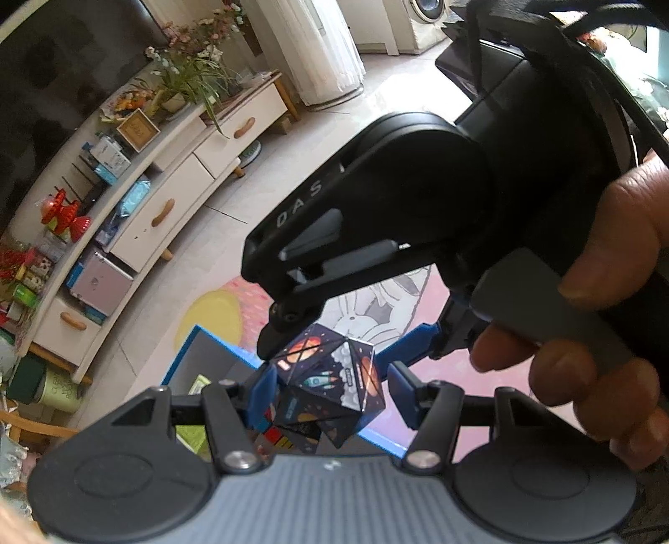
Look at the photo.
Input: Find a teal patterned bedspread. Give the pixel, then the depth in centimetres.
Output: I don't see the teal patterned bedspread anywhere in the frame.
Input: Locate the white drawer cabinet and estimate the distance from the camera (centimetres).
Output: <167, 209>, 118.1 cm
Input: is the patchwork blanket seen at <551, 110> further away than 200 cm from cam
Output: I can't tell, because I don't see any patchwork blanket.
